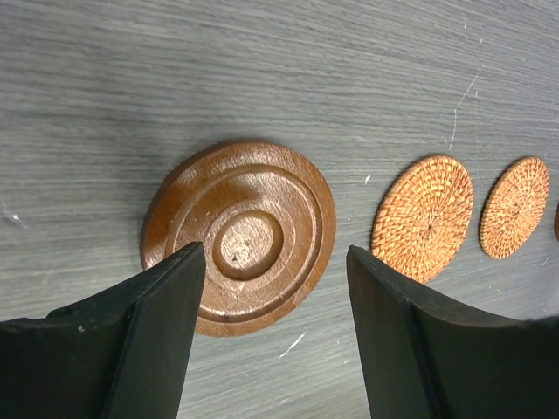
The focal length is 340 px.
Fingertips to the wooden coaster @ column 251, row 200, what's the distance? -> I estimate 1.4 inches.
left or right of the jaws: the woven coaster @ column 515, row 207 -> Right.
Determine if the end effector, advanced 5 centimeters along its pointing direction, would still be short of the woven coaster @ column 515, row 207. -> yes
